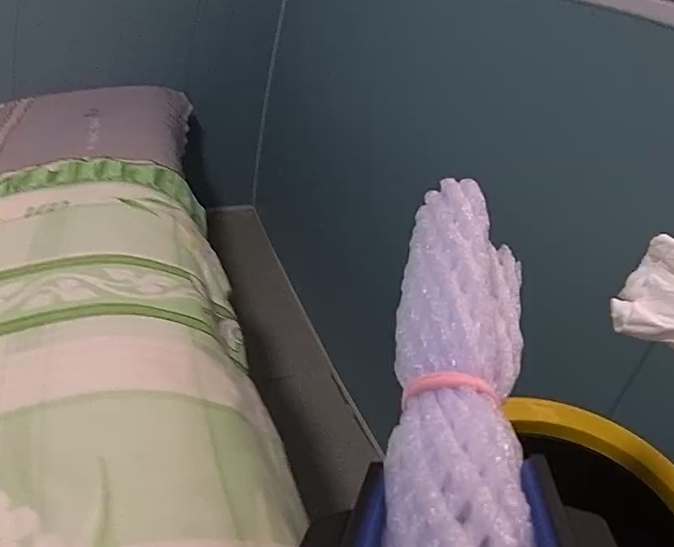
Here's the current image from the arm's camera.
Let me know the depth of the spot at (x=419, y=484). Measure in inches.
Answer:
3.7in.
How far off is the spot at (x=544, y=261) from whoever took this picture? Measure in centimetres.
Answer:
51.1cm.
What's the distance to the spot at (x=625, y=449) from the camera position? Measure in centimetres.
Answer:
31.7cm.
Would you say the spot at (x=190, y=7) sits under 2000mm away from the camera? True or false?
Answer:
True.
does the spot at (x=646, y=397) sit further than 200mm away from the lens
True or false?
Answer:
True.
